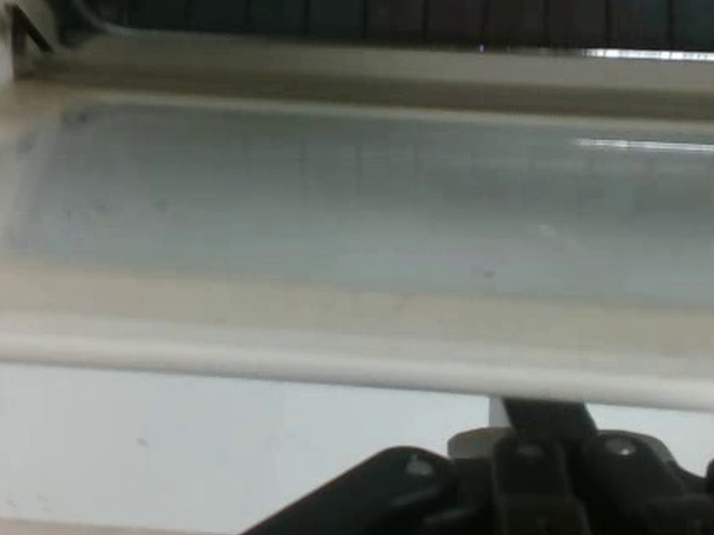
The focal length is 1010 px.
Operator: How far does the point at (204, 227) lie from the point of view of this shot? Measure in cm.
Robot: About 41.8 cm from the camera.
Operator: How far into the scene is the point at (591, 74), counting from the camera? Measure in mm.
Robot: Its depth is about 373 mm.
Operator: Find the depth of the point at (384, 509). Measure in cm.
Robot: The camera is 12.5 cm from the point at (384, 509).
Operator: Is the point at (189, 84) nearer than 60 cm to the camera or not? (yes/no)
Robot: yes
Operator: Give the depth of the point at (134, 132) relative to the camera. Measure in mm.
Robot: 427 mm.
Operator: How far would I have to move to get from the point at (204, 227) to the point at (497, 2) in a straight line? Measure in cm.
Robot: It comes to 15.1 cm.
